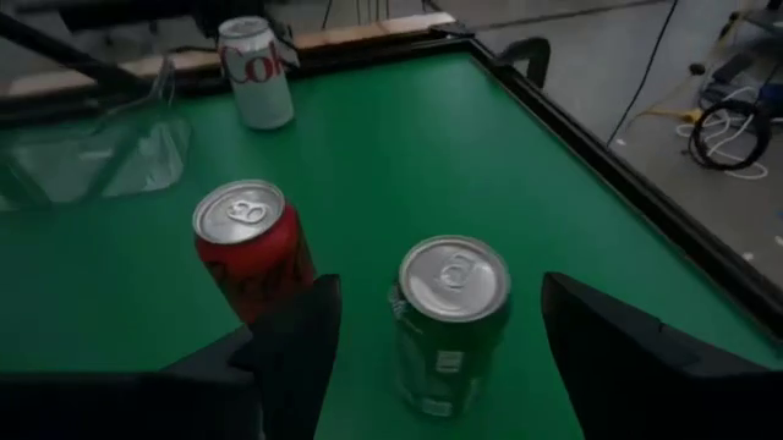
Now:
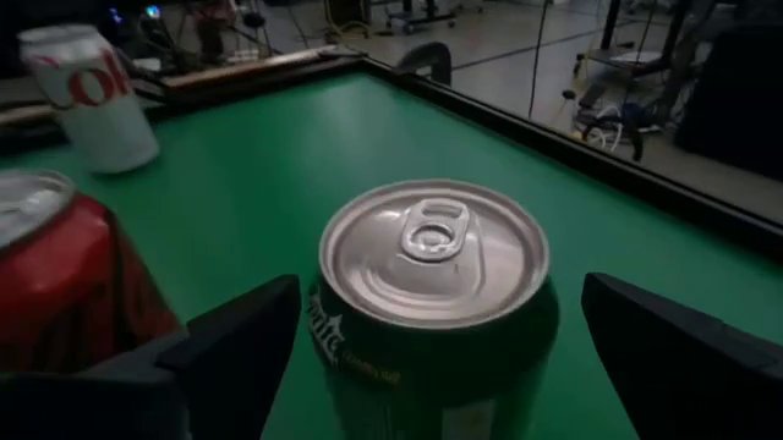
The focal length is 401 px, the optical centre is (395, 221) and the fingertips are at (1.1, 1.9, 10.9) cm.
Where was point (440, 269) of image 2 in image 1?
[453, 291]
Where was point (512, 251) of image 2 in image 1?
[490, 285]
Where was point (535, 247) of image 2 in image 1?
[501, 288]
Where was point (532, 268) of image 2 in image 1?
[498, 295]
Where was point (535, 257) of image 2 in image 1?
[500, 289]
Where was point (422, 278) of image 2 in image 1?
[444, 293]
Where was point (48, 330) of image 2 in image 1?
[269, 270]
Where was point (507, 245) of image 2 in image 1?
[489, 281]
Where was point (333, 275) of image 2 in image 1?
[403, 281]
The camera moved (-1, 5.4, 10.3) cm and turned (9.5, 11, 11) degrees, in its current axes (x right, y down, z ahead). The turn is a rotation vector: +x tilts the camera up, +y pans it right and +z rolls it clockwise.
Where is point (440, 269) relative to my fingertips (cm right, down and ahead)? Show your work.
In image 1: (453, 291)
Lens distortion: small
With the camera's turn undone = (453, 291) rotated by (-9.5, -11, -11) degrees = (396, 355)
Disparity in y = 355 − 269 = 86 px
Pixels from centre = 355 − 221 = 134 px
Depth = (focal length × move down − pixels from centre × move ahead) ÷ disparity = (401 × 5.4 − 134 × 10.3) ÷ 86 = (2165.4 − 1380.2) ÷ 86 = 785.2 ÷ 86 = 9.1 cm
Right of the camera = (x − centre x) × depth ÷ focal length = (440 − 395) × 9.1 ÷ 401 = 1.0 cm
Down from the camera = (y − centre y) × depth ÷ focal length = (269 − 221) × 9.1 ÷ 401 = 1.1 cm
From the fingertips = (right, down, depth) − fingertips = (1.0, 1.1, 9.1) − (1.1, 1.9, 10.9) = (-0.1, -0.8, -1.8) cm
Between the fingers? maybe
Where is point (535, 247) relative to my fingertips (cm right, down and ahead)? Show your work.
In image 1: (501, 288)
Lens distortion: small
With the camera's turn undone = (501, 288) rotated by (-9.5, -11, -11) degrees = (442, 340)
Disparity in x = 442 − 535 = -93 px
Pixels from centre = 442 − 395 = 47 px
Depth = (focal length × move right − pixels from centre × move ahead) ÷ disparity = (401 × (-1) − 47 × 10.3) ÷ (-93) = (-401 − 484.1) ÷ (-93) = -885.1 ÷ (-93) = 9.5 cm
Right of the camera = (x − centre x) × depth ÷ focal length = (535 − 395) × 9.5 ÷ 401 = 3.3 cm
Down from the camera = (y − centre y) × depth ÷ focal length = (247 − 221) × 9.5 ÷ 401 = 0.6 cm
From the fingertips = (right, down, depth) − fingertips = (3.3, 0.6, 9.5) − (1.1, 1.9, 10.9) = (2.2, -1.3, -1.4) cm
Between the fingers? maybe
